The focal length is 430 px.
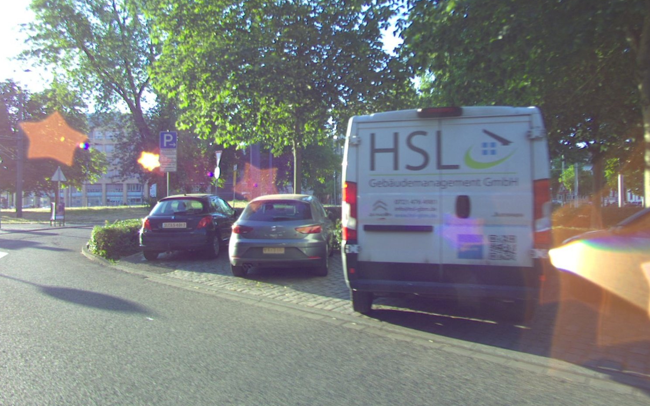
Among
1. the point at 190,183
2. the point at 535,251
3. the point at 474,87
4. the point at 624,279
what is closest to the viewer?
the point at 535,251

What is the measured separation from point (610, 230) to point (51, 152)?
166 ft

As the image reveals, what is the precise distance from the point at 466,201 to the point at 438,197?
274 millimetres

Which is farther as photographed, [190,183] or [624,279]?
[190,183]

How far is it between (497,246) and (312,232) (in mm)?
3486

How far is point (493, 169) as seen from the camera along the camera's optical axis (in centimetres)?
426

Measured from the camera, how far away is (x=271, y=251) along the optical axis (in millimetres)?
7064

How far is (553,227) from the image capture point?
4174mm

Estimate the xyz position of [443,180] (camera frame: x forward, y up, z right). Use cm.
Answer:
(435, 22, 117)

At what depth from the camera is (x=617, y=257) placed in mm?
5423

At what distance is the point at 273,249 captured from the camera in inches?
279

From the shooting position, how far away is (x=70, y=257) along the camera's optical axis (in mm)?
10662

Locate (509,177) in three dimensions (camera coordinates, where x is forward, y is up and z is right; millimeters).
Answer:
(4237, 241, 1750)

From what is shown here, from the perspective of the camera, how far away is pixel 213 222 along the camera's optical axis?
9.59m

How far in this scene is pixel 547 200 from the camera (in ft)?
13.8

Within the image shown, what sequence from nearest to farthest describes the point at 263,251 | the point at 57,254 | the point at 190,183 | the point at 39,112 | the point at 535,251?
the point at 535,251 → the point at 263,251 → the point at 57,254 → the point at 190,183 → the point at 39,112

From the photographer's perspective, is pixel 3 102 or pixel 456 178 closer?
pixel 456 178

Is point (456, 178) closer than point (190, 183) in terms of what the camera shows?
Yes

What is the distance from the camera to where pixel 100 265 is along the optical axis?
952 cm

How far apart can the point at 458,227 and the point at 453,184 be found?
417 millimetres

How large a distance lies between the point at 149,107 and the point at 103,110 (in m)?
5.38

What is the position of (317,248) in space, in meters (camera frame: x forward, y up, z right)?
(7.22, -0.73, -0.13)

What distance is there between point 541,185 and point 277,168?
36.7 meters
